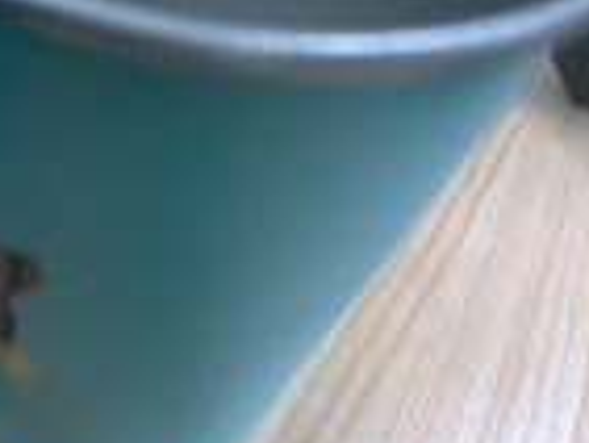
1. How far would I have to move to get from the surface at (407, 420) to the surface at (553, 390) in a straight line?
3.2 centimeters
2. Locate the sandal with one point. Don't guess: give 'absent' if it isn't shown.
absent
3. Locate the teal cup with one point. Don't guess: give 'absent' if it isn't shown.
(169, 198)
